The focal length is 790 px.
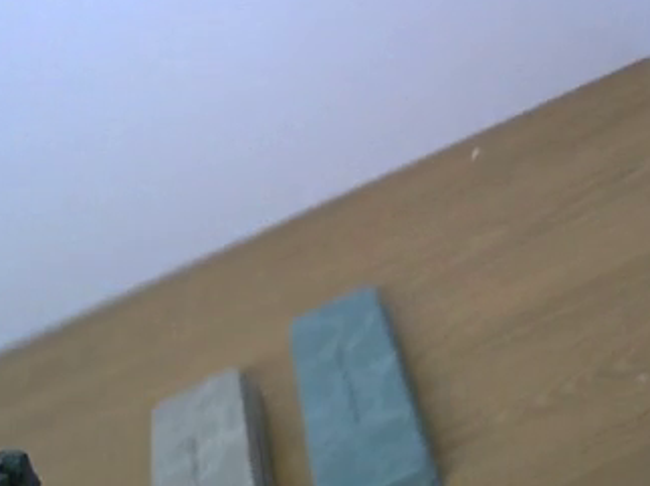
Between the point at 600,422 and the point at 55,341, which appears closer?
the point at 600,422

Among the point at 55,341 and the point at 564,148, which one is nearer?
the point at 564,148

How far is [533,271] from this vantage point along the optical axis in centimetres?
52.4

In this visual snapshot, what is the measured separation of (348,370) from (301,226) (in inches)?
8.71

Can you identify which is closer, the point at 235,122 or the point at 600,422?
the point at 600,422

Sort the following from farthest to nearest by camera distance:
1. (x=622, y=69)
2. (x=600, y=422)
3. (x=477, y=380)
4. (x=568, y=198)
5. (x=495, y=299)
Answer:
(x=622, y=69), (x=568, y=198), (x=495, y=299), (x=477, y=380), (x=600, y=422)

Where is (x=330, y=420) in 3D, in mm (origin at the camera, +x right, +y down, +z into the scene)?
(4, 102, 460)

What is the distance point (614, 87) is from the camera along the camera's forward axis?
0.637 meters

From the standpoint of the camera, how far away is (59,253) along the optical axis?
2.308 ft

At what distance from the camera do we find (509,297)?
0.517m

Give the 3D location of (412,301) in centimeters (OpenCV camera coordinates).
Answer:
(6.2, 4.1, 55.5)

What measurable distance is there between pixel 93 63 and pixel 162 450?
0.292 m

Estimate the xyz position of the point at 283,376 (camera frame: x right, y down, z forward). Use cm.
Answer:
(-2.7, 9.2, 55.7)

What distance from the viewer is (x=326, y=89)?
0.645 meters

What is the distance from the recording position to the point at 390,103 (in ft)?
2.162

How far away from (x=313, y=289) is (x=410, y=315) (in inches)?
3.78

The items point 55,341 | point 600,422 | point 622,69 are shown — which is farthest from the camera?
point 55,341

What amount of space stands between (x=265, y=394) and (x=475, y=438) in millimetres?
163

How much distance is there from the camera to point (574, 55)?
2.134ft

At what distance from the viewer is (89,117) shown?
25.02 inches

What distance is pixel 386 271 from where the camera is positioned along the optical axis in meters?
0.591

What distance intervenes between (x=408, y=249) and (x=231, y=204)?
178 mm

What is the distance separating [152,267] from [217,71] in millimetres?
195
